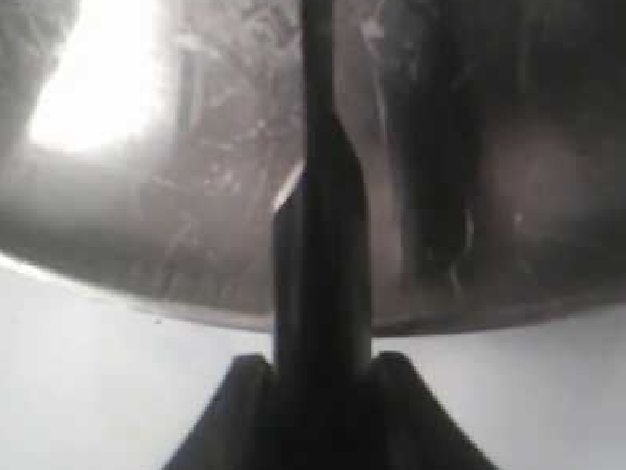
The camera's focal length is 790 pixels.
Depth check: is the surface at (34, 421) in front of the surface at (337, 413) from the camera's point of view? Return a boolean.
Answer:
false
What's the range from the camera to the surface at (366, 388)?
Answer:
about 104 mm
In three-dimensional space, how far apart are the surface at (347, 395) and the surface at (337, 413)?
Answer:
about 5 mm
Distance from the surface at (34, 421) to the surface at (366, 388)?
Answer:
about 106 mm
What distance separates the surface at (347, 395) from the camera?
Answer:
about 108 mm
